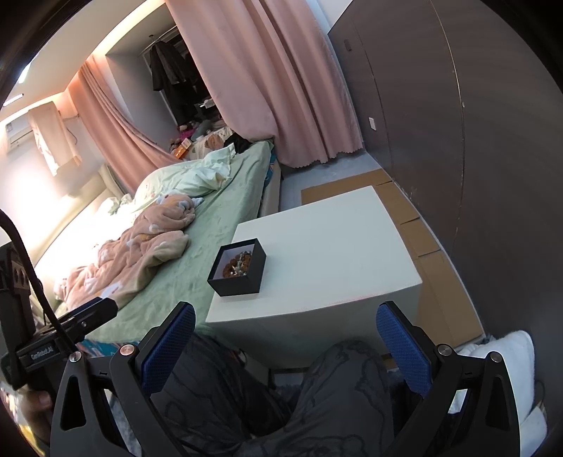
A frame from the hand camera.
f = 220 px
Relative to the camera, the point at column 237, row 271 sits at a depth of 47.7 cm.
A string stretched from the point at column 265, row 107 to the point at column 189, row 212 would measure 117.0 cm.
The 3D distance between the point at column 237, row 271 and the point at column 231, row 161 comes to 120.3 cm.
